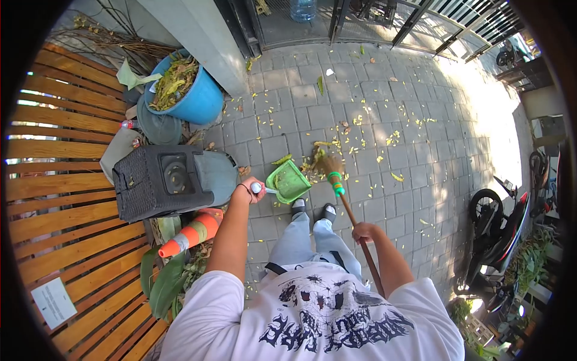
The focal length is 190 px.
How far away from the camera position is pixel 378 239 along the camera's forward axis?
1.731ft

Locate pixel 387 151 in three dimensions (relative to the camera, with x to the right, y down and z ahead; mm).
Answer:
(845, -287, 1413)

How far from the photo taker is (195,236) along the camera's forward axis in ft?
3.777

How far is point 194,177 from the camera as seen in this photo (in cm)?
90.7

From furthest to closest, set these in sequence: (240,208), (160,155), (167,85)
(167,85)
(160,155)
(240,208)

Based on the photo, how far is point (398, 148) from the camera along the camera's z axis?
4.610 feet

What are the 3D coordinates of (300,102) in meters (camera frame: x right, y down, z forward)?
(0.094, -0.675, 1.423)

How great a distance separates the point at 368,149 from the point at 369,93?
0.523 m

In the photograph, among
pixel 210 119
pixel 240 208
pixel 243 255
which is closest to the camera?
pixel 243 255

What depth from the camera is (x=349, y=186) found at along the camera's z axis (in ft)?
4.720

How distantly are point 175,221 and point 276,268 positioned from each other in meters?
0.977

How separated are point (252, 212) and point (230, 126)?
752 mm

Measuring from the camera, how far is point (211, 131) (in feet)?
4.820

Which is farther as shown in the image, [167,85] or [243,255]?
[167,85]

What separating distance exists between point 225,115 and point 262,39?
744 mm

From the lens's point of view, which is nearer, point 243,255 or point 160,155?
point 243,255

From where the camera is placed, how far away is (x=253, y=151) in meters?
1.459

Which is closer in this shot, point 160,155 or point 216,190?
point 160,155

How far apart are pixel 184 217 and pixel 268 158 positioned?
0.971 metres

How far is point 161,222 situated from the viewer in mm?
1024

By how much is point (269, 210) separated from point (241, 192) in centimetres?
92.3

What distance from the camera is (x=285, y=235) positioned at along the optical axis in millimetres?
840

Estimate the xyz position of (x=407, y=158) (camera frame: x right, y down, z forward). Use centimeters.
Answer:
(106.7, -23.6, 140.3)
